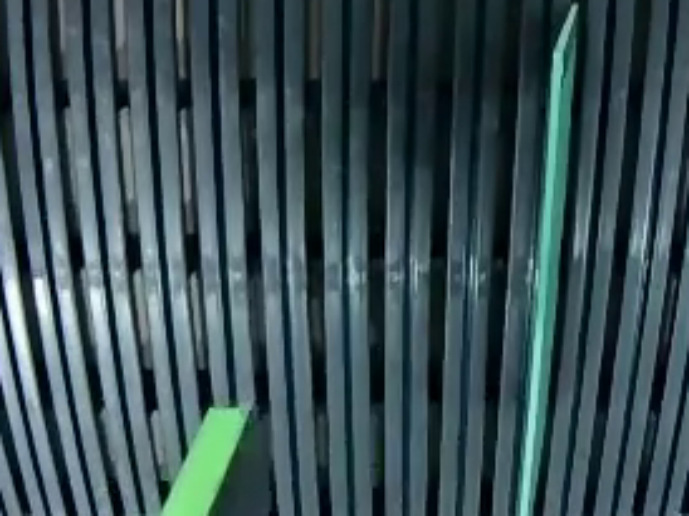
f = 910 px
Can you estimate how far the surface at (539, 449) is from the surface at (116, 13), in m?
0.164 metres.
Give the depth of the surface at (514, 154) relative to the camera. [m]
0.218 metres.
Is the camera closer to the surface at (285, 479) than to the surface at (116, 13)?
No.
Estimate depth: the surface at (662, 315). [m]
0.234 metres.
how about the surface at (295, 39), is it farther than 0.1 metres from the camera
Yes.
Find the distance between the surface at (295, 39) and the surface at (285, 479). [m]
0.124 metres.
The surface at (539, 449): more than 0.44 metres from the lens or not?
No.
